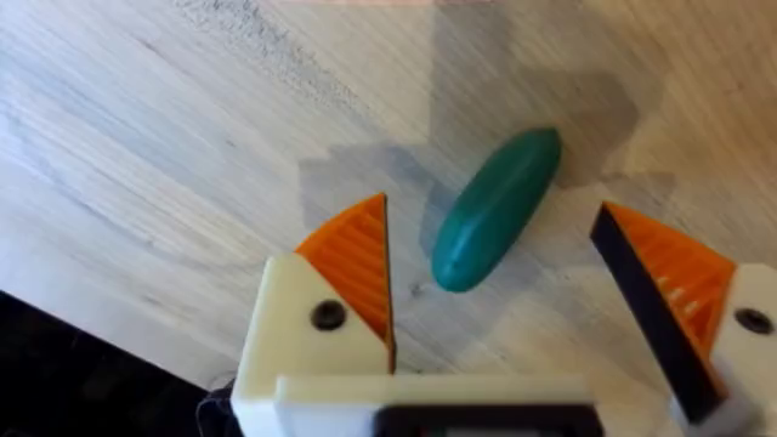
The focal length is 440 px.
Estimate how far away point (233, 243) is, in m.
0.234
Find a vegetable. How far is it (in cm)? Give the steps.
Pixel: (497, 209)
Opposite edges: (467, 185), (523, 227)
Apparent span = √((523 − 467)² + (227 − 185)²) = 70 px
True span ≈ 3.2 cm
Depth = focal length × true span / apparent span = 440 × 3.2 / 70 = 20.1 cm
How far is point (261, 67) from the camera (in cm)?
19.5
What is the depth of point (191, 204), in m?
0.224
